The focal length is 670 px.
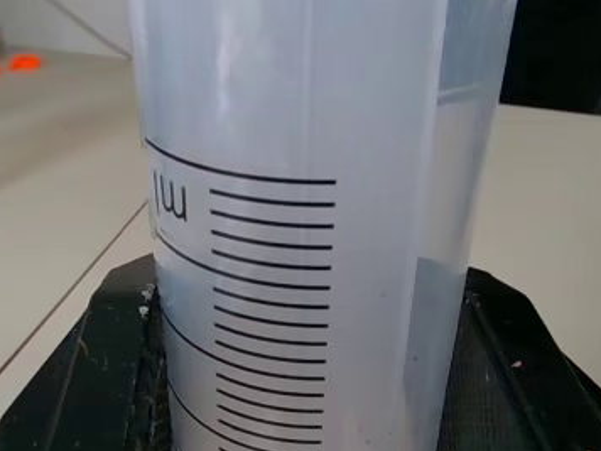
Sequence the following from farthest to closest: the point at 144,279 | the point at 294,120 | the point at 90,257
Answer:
1. the point at 90,257
2. the point at 144,279
3. the point at 294,120

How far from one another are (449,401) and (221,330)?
0.030 m

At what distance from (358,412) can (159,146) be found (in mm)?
36

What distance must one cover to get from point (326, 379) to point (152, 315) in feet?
0.070

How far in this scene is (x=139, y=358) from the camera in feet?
0.216

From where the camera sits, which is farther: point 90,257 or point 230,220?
point 90,257

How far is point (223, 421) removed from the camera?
0.076 metres

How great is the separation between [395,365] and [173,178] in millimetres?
31

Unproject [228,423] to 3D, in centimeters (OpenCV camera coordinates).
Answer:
(-0.8, 2.3, 7.6)

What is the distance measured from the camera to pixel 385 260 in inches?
2.57

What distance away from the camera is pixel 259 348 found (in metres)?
0.069

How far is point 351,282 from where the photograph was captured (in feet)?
0.214

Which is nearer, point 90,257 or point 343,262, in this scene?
point 343,262

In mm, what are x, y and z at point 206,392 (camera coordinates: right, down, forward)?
(-11, 19, 75)

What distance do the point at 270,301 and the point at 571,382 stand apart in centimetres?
3.0

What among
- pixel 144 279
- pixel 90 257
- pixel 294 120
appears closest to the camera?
pixel 294 120

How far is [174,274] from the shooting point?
7.2 cm

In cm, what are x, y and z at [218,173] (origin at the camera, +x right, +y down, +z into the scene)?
(-0.8, -0.5, 6.3)

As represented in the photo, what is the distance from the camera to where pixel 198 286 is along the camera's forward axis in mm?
70

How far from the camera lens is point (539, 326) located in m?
0.074

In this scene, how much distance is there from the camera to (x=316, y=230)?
6.3cm

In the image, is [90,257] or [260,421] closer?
[260,421]
